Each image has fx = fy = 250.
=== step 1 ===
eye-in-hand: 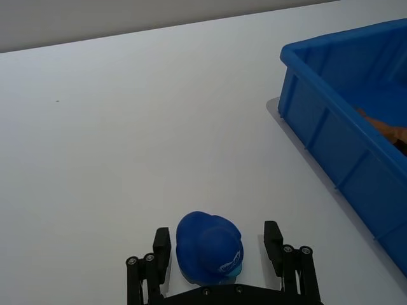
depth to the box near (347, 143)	18.3cm.
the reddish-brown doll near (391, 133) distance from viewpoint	21.4cm.
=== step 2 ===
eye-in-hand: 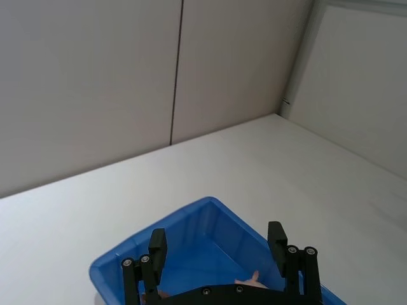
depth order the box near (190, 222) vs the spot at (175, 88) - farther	The spot at (175, 88).
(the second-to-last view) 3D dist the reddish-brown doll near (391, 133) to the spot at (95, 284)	26.1cm.
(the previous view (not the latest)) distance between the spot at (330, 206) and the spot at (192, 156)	12.5cm.
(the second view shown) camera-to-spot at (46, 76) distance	34.2cm.
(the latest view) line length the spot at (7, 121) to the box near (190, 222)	28.4cm.
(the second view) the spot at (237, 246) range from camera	33.0cm.
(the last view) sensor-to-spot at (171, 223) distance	29.6cm.
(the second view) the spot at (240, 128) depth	69.4cm.
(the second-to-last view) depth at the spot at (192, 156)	23.6cm.
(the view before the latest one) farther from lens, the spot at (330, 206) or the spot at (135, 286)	The spot at (330, 206).
